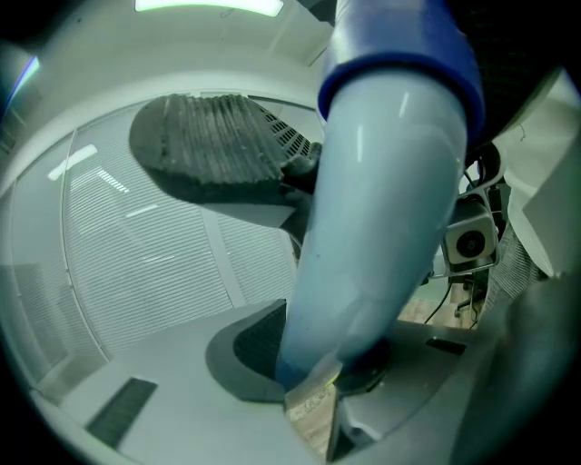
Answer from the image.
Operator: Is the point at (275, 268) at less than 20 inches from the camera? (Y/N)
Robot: N
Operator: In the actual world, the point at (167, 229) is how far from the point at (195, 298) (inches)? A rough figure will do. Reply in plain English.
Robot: That's roughly 19 inches.
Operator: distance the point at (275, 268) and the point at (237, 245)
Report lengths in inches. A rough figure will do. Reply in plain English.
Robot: Somewhere around 13 inches.
